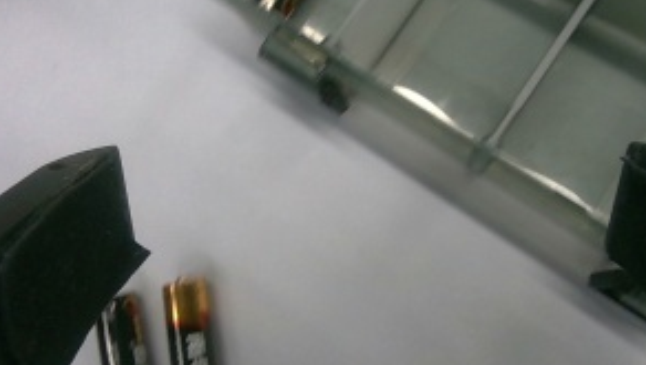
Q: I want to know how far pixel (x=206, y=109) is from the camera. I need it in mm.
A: Somewhere near 175 mm.
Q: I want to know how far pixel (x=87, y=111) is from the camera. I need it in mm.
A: Somewhere near 185 mm.
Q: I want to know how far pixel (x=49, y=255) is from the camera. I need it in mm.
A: Somewhere near 66 mm.
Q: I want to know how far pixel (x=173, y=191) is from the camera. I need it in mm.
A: Somewhere near 173 mm.
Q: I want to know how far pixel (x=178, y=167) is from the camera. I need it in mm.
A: Somewhere near 174 mm.
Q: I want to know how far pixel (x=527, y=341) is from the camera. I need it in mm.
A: Somewhere near 145 mm.
